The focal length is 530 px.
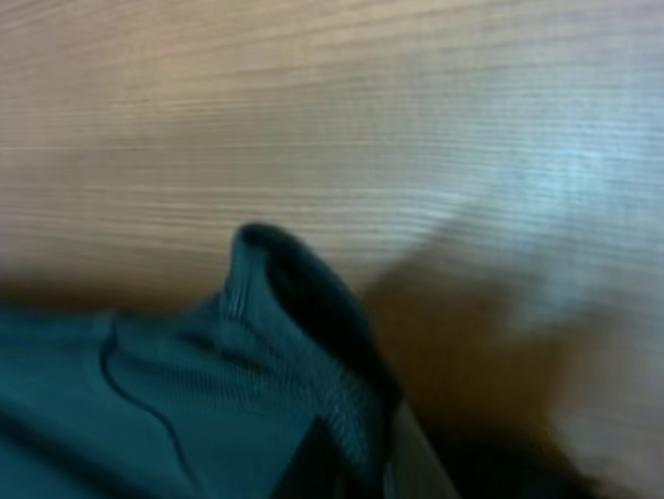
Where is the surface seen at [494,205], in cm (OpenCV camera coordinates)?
(6.5, -1.8, 20.6)

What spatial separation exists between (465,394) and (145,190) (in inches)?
7.66

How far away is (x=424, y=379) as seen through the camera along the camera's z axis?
0.217 meters

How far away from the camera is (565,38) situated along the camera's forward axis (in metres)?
0.196

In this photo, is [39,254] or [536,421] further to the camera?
[39,254]

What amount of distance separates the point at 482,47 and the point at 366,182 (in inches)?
2.91

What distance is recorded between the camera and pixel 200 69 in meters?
0.275

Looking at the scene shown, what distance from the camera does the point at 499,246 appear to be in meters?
0.205

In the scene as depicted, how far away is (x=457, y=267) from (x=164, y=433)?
0.158m

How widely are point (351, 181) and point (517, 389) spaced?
11.0 centimetres

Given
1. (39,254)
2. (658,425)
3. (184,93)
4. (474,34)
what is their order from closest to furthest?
(658,425)
(474,34)
(184,93)
(39,254)

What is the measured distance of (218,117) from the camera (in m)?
0.269

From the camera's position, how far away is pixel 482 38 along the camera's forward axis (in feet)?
0.689

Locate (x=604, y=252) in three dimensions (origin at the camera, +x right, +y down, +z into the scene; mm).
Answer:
(101, 1, 188)

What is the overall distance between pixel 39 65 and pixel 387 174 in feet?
0.801

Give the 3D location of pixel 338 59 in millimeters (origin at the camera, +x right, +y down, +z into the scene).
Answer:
(3, -87, 239)

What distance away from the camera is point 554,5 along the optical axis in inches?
7.79

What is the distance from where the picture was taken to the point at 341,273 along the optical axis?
23.5cm

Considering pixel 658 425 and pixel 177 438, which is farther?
pixel 177 438

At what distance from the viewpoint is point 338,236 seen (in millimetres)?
237

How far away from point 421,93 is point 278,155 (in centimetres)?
7.4

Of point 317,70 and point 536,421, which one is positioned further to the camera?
point 317,70

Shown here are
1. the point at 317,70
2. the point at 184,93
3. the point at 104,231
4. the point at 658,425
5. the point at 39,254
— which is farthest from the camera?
the point at 39,254
